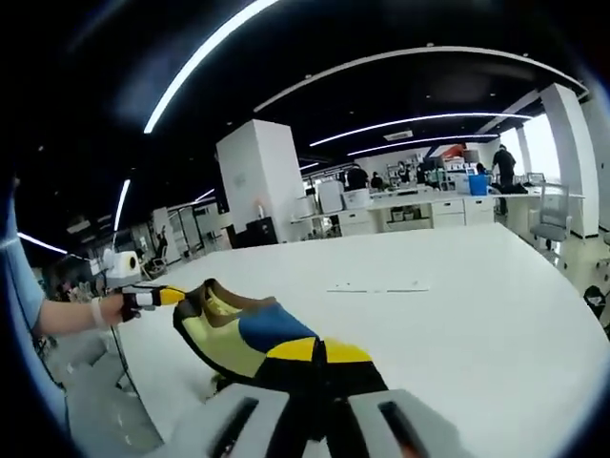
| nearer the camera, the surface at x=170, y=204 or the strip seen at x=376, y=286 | The strip seen at x=376, y=286 |
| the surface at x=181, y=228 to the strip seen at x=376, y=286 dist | 6.57 metres |
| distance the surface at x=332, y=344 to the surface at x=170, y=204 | 7.12 metres |
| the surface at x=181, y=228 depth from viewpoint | 5.34 metres |
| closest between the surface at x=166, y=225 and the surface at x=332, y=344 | The surface at x=332, y=344 |
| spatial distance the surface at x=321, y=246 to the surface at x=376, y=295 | 0.63 metres |
